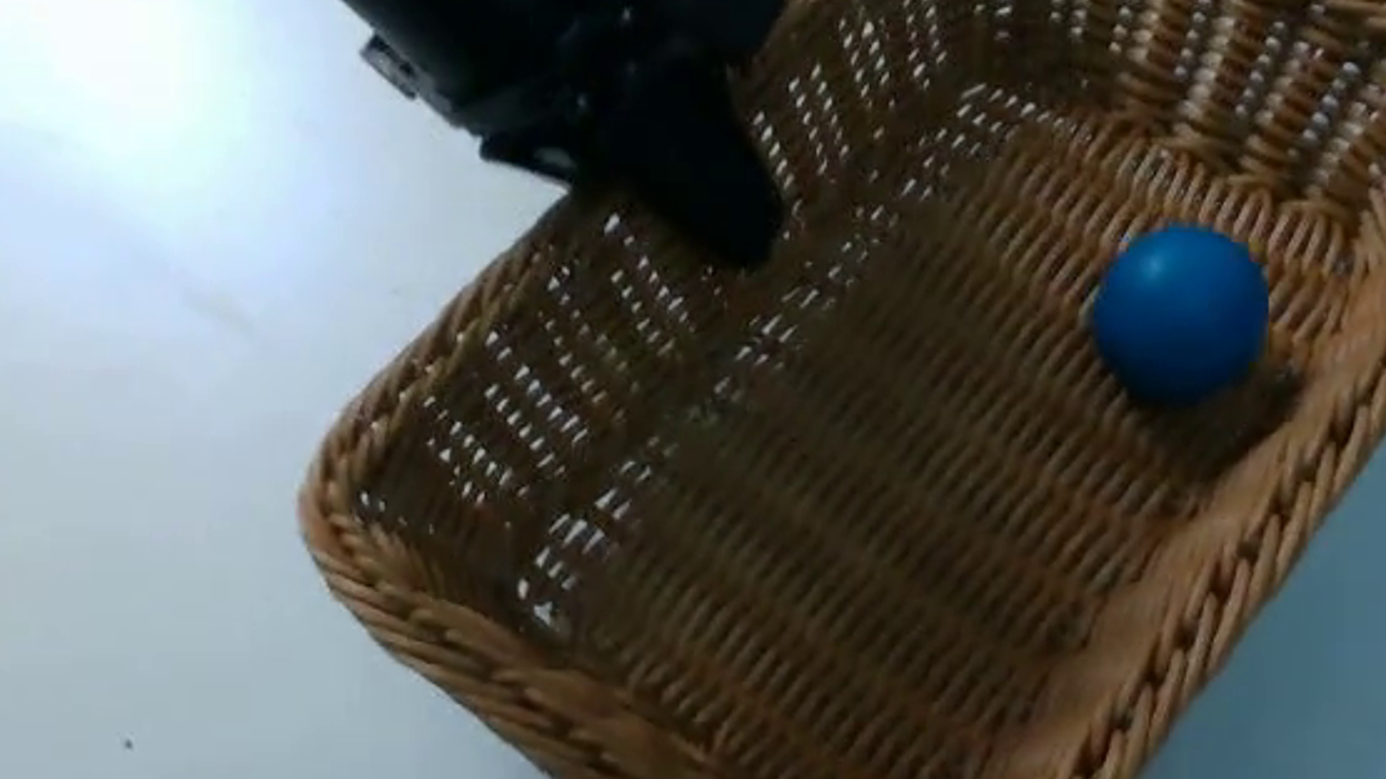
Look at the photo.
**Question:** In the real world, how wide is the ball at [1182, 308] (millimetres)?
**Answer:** In reality, the ball at [1182, 308] is 46 millimetres wide.

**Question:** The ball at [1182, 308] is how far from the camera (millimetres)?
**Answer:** Relative to the camera, the ball at [1182, 308] sits at a depth of 411 millimetres.

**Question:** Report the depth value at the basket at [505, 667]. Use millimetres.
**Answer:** From the lens, the basket at [505, 667] is about 312 millimetres away.

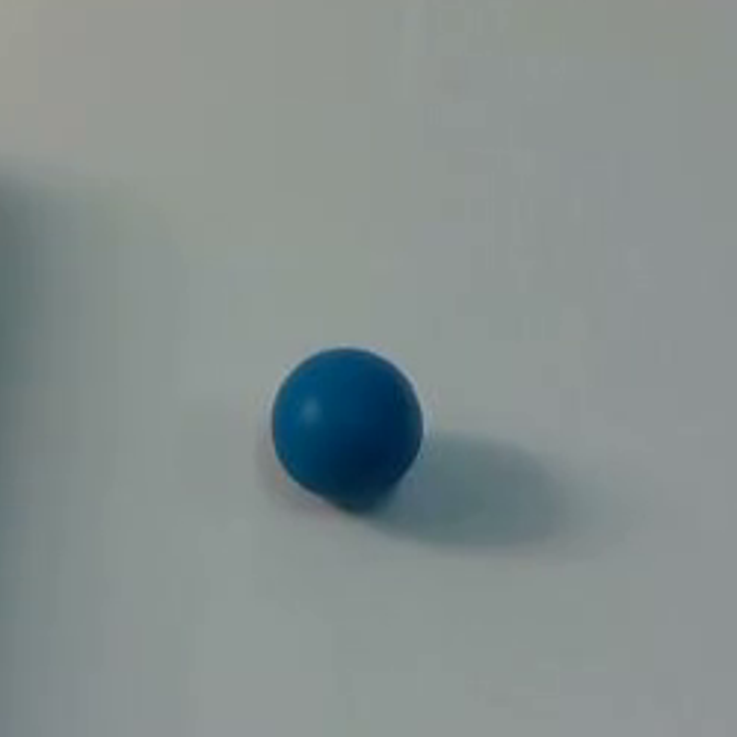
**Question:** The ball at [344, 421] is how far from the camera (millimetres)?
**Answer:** Relative to the camera, the ball at [344, 421] sits at a depth of 482 millimetres.

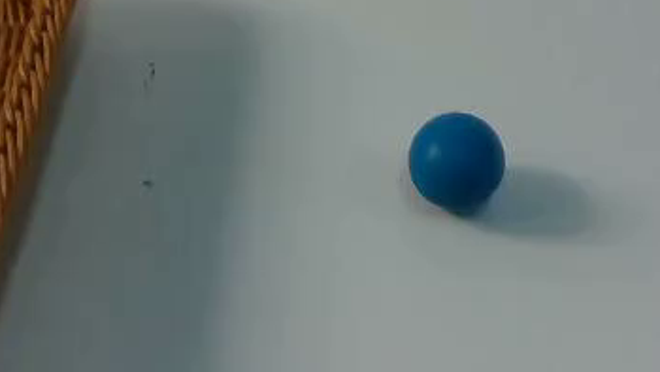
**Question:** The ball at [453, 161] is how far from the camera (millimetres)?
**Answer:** Relative to the camera, the ball at [453, 161] sits at a depth of 482 millimetres.

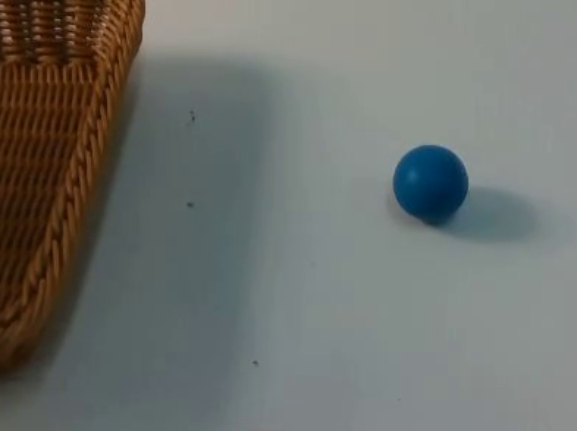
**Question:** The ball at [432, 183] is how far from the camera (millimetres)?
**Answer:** Relative to the camera, the ball at [432, 183] sits at a depth of 481 millimetres.

